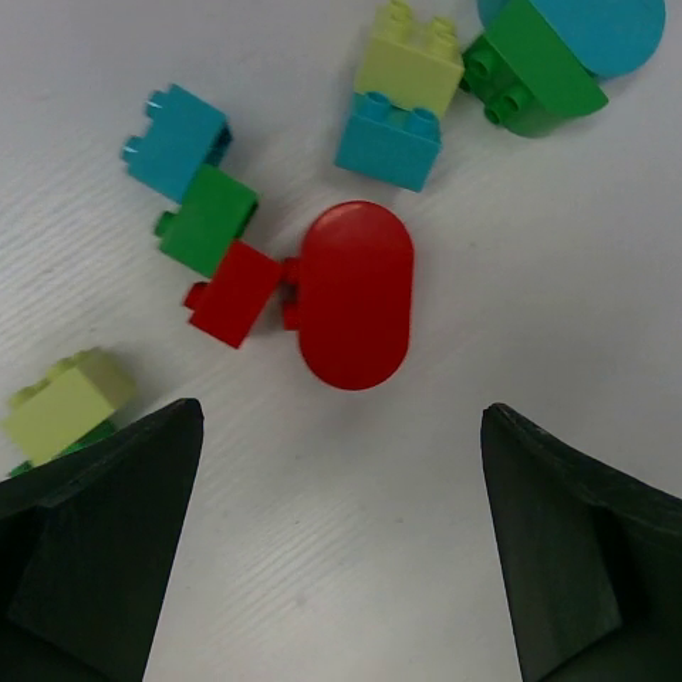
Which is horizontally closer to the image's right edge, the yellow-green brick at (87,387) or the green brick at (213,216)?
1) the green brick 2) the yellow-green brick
1) the green brick
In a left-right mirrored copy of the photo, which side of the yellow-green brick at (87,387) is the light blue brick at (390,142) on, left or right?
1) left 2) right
1) left
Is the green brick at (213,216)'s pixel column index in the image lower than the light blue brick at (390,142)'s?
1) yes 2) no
1) yes
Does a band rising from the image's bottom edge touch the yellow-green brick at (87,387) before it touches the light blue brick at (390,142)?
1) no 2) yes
2) yes
